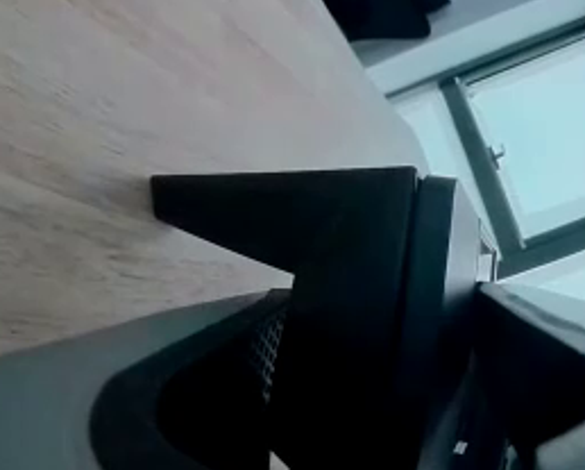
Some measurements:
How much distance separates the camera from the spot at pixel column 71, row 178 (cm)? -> about 10.0 cm
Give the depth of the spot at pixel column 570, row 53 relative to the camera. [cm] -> about 108.3 cm
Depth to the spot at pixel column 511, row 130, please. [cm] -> about 126.1 cm
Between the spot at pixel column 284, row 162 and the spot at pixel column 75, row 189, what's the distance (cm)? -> about 13.1 cm
